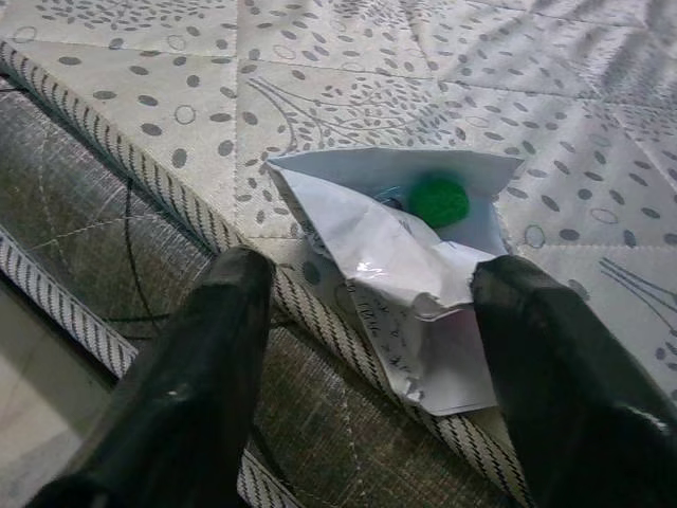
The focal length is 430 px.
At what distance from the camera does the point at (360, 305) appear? 0.117 meters
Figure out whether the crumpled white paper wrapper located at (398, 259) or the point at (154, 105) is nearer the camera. The crumpled white paper wrapper located at (398, 259)
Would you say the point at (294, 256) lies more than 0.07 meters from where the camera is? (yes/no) Yes
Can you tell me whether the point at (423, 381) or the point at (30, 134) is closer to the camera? The point at (423, 381)
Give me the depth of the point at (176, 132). 0.154 meters
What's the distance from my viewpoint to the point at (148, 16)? 0.196 meters
